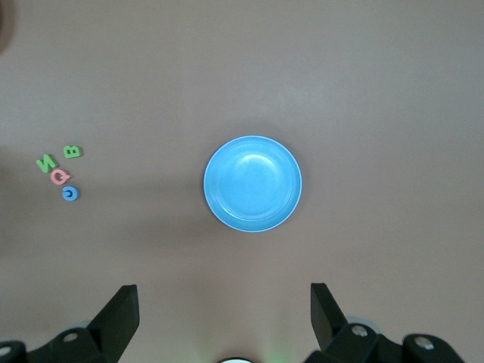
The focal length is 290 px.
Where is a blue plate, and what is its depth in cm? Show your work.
Location: (252, 181)
Edge pixels: (204, 183), (301, 183)
Size in pixels = 301 - 204 = 97 px
True size ≈ 19.5 cm
Distance from the camera = focal length * true size / size in pixels = 290 * 19.5 / 97 = 58.3 cm
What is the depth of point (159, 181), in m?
0.61
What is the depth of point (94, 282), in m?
0.66
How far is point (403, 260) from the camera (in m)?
0.64
